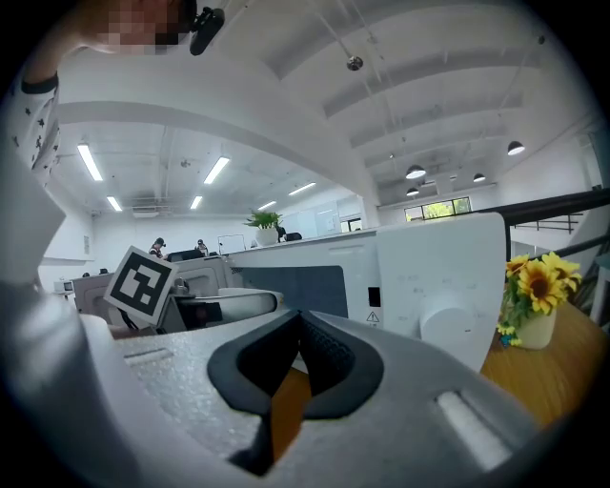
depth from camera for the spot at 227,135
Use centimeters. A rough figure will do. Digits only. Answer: 117
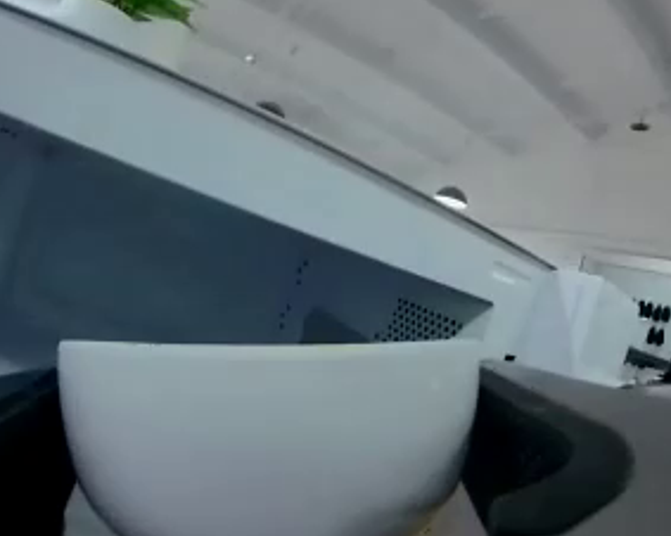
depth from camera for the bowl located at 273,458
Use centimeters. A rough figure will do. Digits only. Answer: 7
